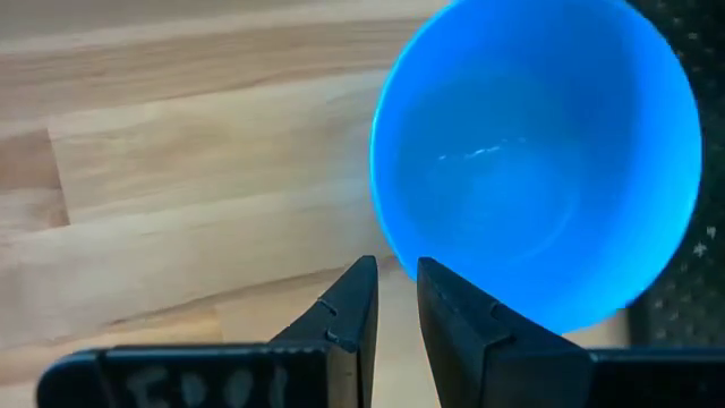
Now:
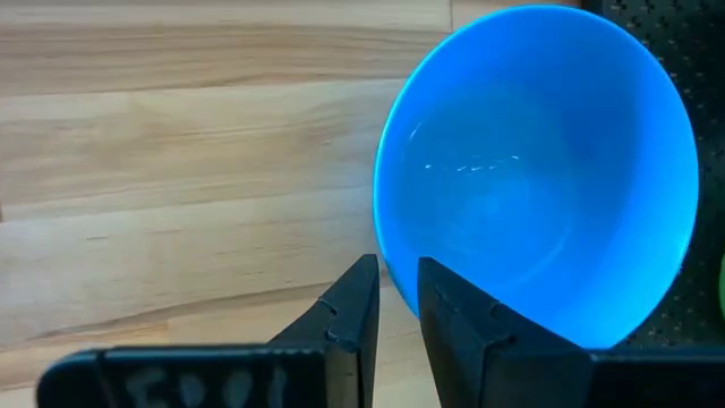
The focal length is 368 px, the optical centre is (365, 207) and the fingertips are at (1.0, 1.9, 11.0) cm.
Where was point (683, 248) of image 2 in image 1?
[686, 217]
